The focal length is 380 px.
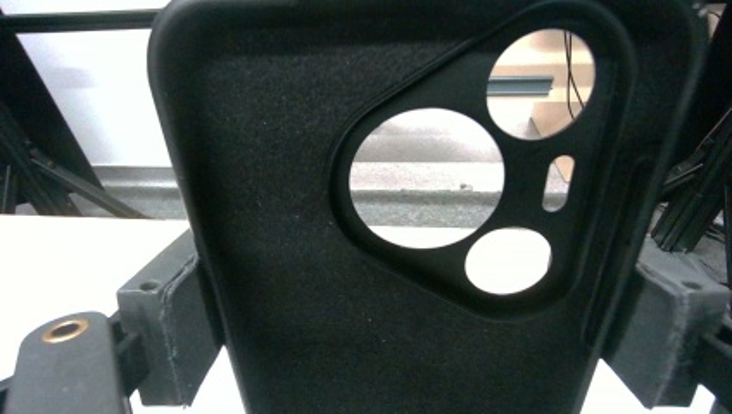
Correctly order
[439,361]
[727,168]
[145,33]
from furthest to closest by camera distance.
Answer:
[145,33] > [727,168] > [439,361]

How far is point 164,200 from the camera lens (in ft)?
5.107

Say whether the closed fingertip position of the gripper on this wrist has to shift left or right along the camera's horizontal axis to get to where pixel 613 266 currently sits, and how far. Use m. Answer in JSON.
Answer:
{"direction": "right", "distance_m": 0.035}

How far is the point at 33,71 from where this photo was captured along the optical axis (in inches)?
44.23

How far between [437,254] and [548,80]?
133.3 centimetres

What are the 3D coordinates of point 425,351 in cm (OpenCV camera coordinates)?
(1.2, 3.0, 7.7)

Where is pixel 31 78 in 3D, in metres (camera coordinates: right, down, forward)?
(-1.011, -0.389, 1.132)

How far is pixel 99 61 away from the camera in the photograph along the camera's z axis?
4.338ft

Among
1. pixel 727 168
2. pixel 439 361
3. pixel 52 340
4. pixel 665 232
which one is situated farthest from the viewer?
pixel 665 232

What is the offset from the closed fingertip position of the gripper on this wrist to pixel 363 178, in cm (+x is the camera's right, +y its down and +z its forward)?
(-1.6, -12.2, 144.4)

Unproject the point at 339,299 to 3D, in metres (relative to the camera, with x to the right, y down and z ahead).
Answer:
(-0.005, 0.018, 0.072)

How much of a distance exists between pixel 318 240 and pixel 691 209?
4.427 ft

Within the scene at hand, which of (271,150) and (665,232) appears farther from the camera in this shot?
(665,232)

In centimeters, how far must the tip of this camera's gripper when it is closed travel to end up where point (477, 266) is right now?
25.6

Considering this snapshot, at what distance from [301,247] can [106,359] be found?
33 millimetres

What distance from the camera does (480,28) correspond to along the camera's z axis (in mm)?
51

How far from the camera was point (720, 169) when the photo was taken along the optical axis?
3.147 ft

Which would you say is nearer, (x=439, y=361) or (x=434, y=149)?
(x=439, y=361)

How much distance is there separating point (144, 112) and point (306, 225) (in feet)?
5.383

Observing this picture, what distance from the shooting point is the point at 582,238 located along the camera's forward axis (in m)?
0.067

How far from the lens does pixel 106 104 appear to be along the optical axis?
142.5cm

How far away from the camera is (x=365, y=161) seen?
5.495ft

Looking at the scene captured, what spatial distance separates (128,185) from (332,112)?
5.995 ft

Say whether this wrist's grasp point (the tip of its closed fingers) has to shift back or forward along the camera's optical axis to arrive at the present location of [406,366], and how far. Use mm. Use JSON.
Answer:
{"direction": "back", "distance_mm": 34}

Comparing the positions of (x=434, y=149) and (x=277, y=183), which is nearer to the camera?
(x=277, y=183)

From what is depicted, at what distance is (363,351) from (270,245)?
30 mm

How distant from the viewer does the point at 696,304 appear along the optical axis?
6.0 centimetres
